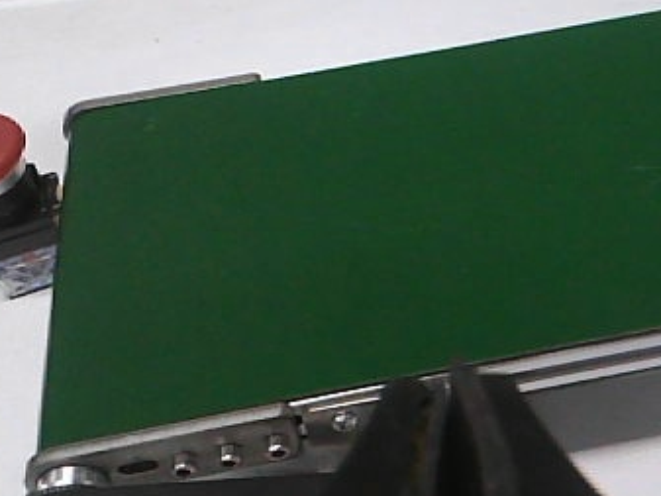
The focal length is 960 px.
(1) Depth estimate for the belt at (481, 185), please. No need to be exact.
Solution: Roughly 13 inches.
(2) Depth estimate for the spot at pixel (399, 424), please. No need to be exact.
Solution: Roughly 4 inches.
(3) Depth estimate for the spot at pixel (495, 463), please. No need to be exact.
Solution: Roughly 4 inches.
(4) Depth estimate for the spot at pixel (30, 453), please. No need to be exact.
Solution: Roughly 15 inches.
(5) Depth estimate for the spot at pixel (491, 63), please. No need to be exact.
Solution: Roughly 15 inches.
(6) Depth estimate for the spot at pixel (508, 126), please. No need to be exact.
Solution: Roughly 14 inches.
